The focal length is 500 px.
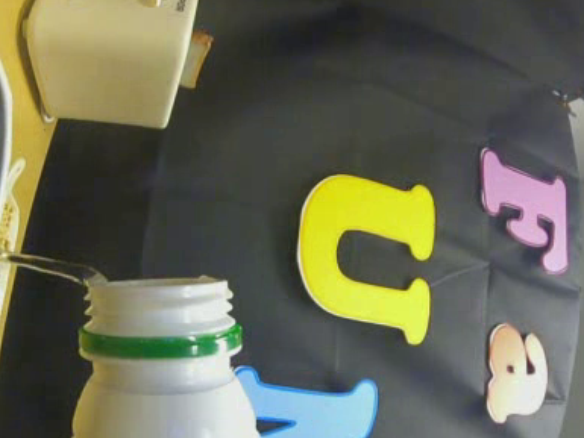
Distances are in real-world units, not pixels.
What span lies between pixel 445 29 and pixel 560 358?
3.367ft

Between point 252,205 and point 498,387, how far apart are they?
0.72 metres

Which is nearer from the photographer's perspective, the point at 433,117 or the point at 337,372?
the point at 337,372

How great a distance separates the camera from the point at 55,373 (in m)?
0.68

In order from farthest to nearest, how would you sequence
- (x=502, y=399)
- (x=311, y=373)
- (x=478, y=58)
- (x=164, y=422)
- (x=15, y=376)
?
(x=478, y=58), (x=502, y=399), (x=311, y=373), (x=15, y=376), (x=164, y=422)

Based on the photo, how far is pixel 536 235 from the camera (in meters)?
1.22

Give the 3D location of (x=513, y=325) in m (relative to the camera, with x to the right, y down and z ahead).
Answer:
(0.542, 0.253, 1.091)

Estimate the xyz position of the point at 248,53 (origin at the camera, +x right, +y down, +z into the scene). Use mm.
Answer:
(-74, -415, 1029)

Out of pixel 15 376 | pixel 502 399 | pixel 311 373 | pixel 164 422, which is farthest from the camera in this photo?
pixel 502 399

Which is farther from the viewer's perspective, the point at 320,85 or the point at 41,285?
the point at 320,85

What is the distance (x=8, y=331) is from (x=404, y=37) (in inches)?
48.14

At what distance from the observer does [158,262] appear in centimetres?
80.9

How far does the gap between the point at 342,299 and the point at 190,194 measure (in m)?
0.35

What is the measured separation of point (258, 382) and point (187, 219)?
34.9 cm

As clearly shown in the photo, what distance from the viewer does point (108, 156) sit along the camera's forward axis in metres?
0.84

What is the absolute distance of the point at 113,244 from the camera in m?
0.79

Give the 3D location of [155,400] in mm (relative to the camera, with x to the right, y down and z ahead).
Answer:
(-28, 43, 95)

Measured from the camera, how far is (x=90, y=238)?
0.78 metres

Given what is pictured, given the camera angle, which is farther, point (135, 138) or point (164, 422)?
point (135, 138)

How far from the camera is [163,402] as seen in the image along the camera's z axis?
0.311 ft

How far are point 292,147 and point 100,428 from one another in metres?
0.92

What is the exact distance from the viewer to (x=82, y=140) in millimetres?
833

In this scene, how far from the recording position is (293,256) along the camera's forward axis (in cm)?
91.1
